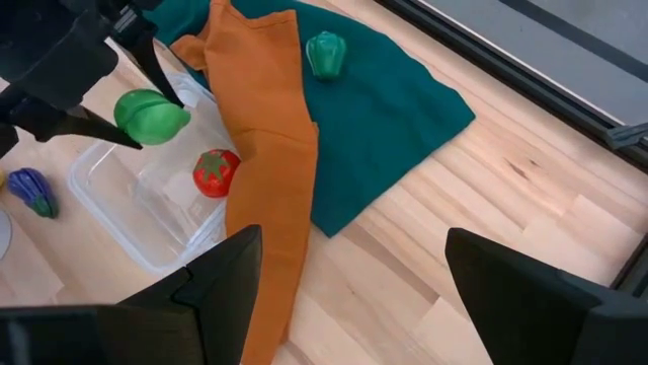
Tell me which way, left or right, the TCP should go for the teal cloth at (x=395, y=113). Answer in JSON. -> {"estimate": "right"}
Shift the hand to face the dark green pepper at (x=326, y=53): how much over and up or down in centimeters? Answer in JSON. Count right and up as positive. -> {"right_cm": -0.4, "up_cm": 6.6}
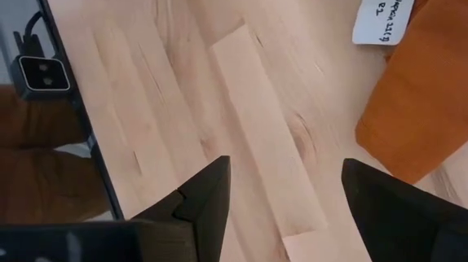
Tell me which way, left or right, the TCP should go for the white label at (x=387, y=12). Answer in JSON. -> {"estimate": "right"}
